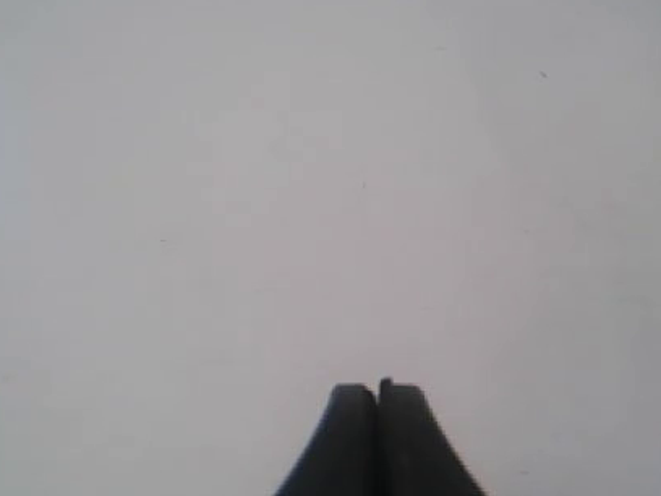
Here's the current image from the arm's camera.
Answer this for the image: pixel x=332, y=433 closer to the camera than pixel x=640, y=122? Yes or no? yes
How much distance lies between pixel x=332, y=433 and pixel x=577, y=128, point to point? Round it. ~31 centimetres
Quick one: depth of pixel x=477, y=0? Round it. ~47 centimetres
